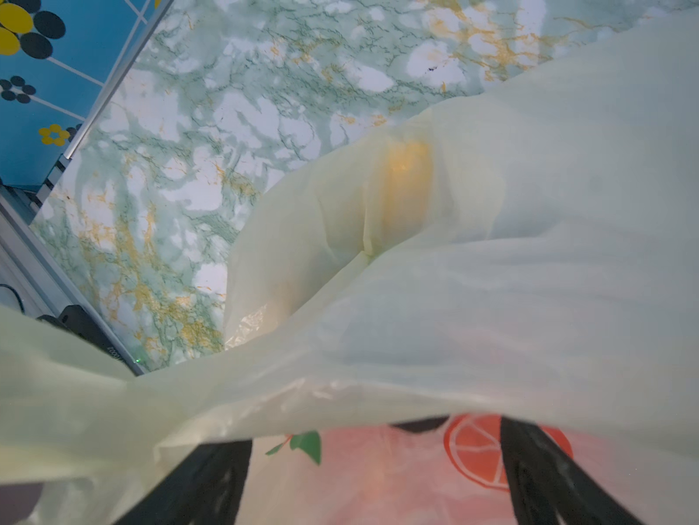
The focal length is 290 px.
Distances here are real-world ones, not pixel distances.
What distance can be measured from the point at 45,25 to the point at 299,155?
1.166 feet

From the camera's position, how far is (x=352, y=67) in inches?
12.21

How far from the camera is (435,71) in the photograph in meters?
0.286

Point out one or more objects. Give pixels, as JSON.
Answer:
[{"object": "film", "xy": [567, 228]}]

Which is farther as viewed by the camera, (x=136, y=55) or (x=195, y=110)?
(x=136, y=55)

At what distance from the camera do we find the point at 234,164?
347mm

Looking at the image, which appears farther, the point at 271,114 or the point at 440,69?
the point at 271,114

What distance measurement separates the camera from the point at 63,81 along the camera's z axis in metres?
0.427

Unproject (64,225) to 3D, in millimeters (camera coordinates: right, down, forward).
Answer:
(-367, -45, 413)

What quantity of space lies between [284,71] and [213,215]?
0.571ft

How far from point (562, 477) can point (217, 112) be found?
1.355 ft

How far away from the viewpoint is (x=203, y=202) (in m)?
0.356

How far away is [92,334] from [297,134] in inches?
13.32

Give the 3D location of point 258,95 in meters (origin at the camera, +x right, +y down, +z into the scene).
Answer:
(-0.102, -0.180, 0.341)

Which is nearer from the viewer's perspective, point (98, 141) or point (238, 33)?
point (238, 33)

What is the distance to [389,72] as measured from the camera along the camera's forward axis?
0.299 metres

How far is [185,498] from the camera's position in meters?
0.066

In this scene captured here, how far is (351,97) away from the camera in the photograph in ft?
1.017
